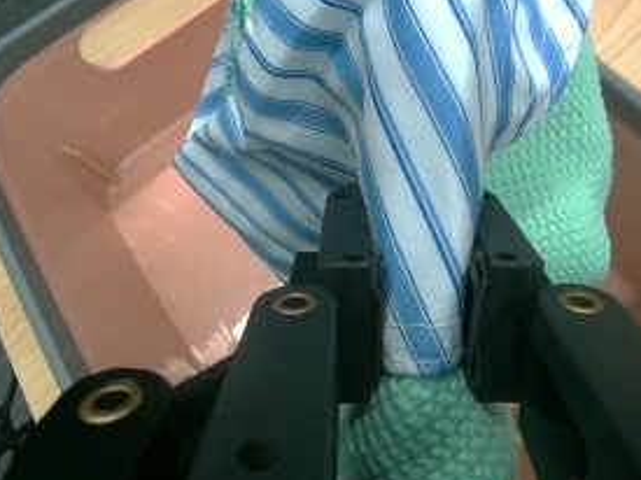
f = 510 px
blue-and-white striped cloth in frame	yes
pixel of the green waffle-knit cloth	(553, 187)
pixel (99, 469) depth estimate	2 in
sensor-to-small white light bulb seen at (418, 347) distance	not visible
